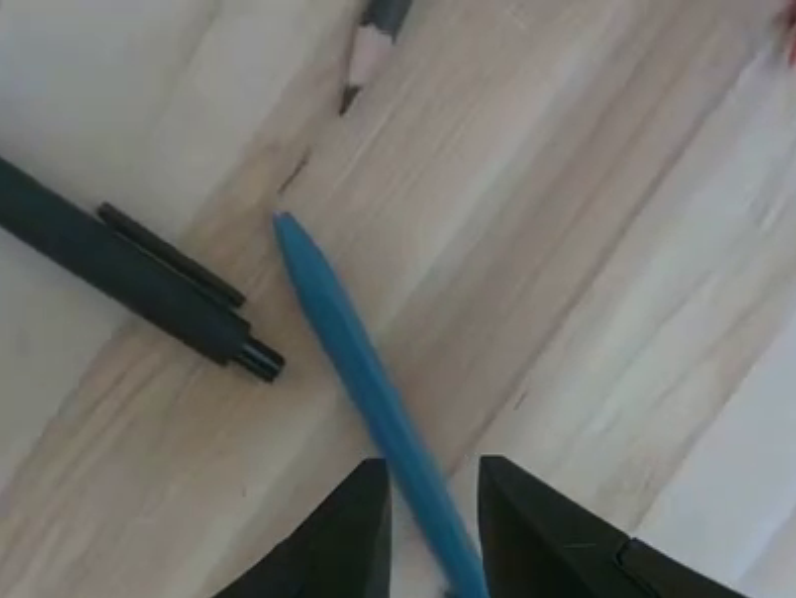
To help a person at the camera spot the blue pen @ (322,295), should I tell them it's left or right of the black pen @ (102,245)? -> right
Sweeping the blue pen @ (322,295) away from the black pen @ (102,245) means moving it which way in the image, left or right? -> right
